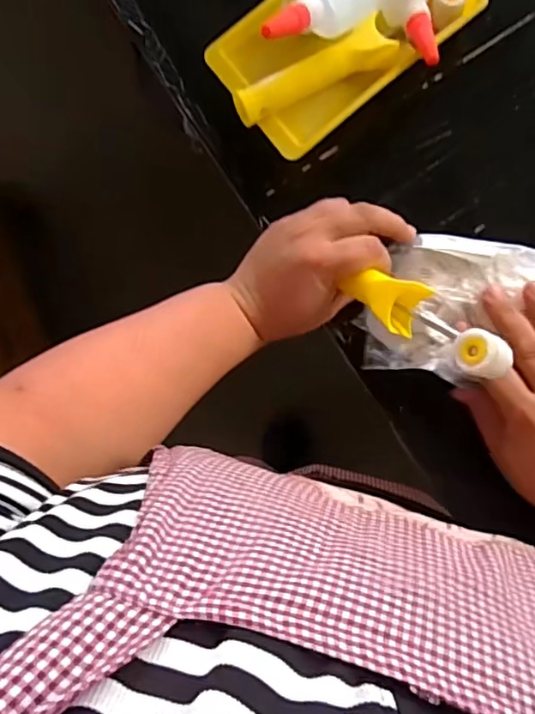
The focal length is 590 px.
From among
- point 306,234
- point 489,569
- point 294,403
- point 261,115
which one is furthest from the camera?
point 294,403

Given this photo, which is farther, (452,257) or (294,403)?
(294,403)

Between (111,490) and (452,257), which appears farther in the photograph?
(452,257)

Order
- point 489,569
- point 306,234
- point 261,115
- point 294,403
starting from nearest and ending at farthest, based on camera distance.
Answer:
point 489,569, point 306,234, point 261,115, point 294,403

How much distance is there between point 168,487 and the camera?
0.26 m

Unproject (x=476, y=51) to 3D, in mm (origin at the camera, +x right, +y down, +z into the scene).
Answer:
(178, -259, 501)

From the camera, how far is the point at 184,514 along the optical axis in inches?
9.49

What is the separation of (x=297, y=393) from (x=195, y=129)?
83.8 cm

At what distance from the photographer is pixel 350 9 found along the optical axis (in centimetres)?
45.1

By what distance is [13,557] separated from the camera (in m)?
0.22

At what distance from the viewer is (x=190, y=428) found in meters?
1.25

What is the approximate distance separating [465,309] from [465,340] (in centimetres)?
11.4

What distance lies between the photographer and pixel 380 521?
0.28 meters

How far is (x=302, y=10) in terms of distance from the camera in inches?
16.62

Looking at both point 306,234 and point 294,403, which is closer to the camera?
point 306,234

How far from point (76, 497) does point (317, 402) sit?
106.2 cm

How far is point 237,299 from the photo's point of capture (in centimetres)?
42.9

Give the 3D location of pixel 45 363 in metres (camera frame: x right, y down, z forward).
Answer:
(-0.139, 0.004, 0.370)

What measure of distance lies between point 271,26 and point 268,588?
371 mm

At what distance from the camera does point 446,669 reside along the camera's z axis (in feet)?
0.65

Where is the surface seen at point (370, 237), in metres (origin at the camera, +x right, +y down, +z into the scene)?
(0.072, -0.083, 0.410)

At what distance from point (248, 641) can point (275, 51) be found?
1.509 feet

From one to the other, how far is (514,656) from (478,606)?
2.2cm
